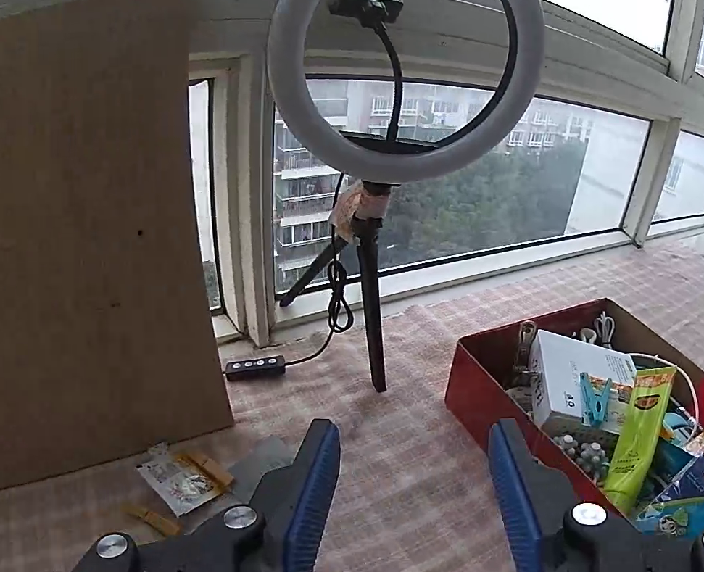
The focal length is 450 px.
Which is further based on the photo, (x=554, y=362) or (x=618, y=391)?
(x=554, y=362)

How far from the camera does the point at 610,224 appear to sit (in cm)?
90.7

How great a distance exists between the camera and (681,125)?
0.813 meters

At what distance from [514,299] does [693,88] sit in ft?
2.309

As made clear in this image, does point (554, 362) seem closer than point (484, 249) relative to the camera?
Yes

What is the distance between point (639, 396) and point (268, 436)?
1.155 feet

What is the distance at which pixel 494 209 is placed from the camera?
0.715 metres

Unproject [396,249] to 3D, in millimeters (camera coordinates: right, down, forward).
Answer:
(65, -55, 662)

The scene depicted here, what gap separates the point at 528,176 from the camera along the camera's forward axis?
711mm

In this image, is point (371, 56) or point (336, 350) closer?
point (371, 56)

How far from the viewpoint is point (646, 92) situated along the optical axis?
2.092 ft

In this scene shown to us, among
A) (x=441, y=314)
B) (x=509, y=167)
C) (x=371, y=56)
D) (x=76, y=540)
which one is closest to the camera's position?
(x=76, y=540)

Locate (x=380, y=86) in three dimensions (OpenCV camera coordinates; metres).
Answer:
(0.028, -0.244, 0.507)

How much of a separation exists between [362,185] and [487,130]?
13.4 cm

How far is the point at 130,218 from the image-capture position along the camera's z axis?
328mm

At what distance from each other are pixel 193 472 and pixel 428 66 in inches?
19.15

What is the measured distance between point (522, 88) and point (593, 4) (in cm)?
45.1

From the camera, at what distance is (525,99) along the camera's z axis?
0.380m

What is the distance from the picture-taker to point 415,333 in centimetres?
57.2

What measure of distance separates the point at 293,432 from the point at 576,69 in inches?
24.23

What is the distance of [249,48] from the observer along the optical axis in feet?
1.170

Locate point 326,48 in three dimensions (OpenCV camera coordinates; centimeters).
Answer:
(-3.1, -23.0, 39.0)

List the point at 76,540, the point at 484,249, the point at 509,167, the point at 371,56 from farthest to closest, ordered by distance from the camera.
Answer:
the point at 484,249 → the point at 509,167 → the point at 371,56 → the point at 76,540
